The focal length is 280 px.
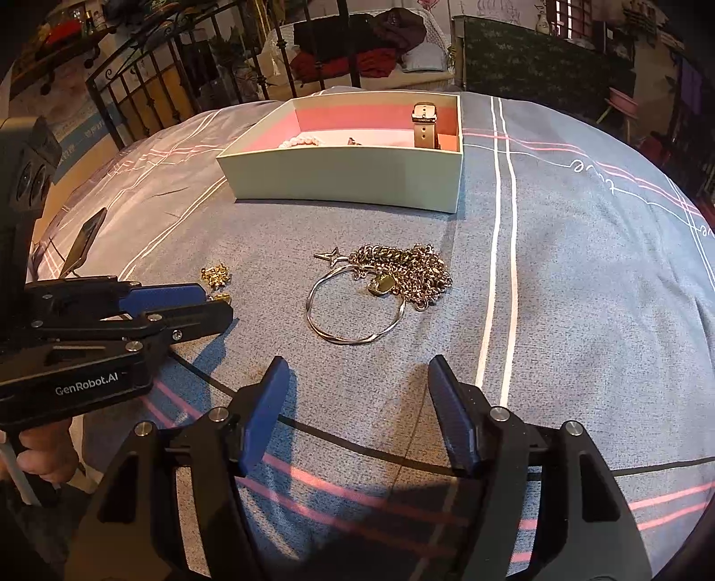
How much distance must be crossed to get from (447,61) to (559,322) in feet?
5.161

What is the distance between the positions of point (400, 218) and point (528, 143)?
20.7 cm

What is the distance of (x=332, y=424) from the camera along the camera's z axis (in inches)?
4.19

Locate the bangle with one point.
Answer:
[355, 308]

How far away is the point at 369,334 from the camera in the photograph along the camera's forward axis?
0.441 ft

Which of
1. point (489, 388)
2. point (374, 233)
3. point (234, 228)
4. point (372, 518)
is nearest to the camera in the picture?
point (372, 518)

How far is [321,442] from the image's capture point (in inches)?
3.94

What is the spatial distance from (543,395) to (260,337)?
144mm

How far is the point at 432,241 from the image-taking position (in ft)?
0.552

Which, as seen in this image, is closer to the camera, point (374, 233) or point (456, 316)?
point (456, 316)

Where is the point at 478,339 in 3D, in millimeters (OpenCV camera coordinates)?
(59, 25, 123)

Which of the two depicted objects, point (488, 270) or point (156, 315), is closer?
point (156, 315)

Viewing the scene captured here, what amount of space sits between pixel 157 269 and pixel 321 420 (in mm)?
193

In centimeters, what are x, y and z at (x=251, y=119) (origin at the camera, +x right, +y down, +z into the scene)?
(-20.3, -32.7, 43.0)

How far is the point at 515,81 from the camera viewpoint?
1.502 m

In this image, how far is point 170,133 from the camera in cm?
52.6

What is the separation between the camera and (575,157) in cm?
20.5

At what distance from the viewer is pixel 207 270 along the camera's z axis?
0.172 m
